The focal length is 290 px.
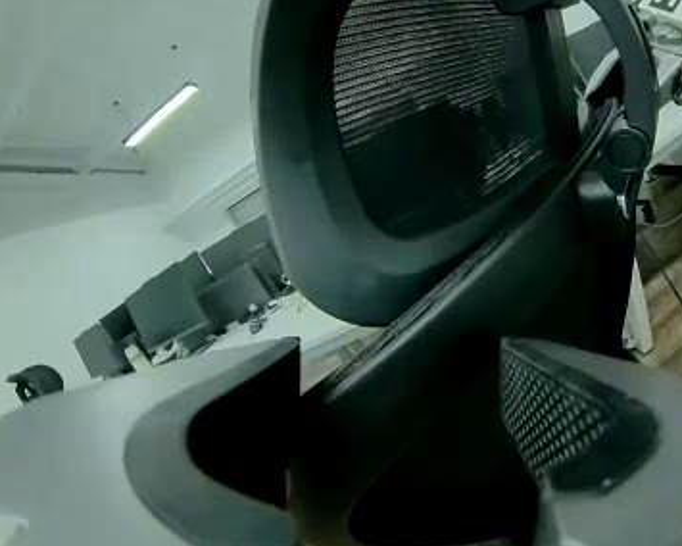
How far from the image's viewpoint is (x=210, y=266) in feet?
5.392

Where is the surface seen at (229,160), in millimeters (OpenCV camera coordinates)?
(-1584, -1481, 3778)

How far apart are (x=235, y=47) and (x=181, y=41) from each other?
74.3 cm

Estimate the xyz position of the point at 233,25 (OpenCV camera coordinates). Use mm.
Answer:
(-1287, -2510, 2374)

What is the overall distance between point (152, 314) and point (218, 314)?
1.103 feet

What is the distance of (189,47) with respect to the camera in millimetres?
2397

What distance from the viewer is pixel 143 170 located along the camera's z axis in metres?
4.038

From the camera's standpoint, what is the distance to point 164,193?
4207 millimetres

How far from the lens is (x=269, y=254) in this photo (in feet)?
5.333

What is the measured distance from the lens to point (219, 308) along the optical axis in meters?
1.570

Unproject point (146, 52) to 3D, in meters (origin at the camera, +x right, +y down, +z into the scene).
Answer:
(-2.055, -2.007, 2.175)

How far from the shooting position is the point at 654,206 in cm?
120.2

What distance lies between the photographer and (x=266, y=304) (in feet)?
4.992

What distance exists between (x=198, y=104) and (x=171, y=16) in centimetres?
159.8

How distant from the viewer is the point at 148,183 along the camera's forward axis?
162.34 inches

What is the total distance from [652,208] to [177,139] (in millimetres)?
5344
